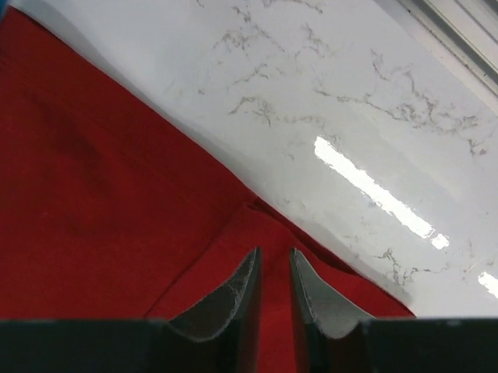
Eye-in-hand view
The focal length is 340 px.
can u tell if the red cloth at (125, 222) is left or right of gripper Left.
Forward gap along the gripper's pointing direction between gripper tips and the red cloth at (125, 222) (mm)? 26 mm.
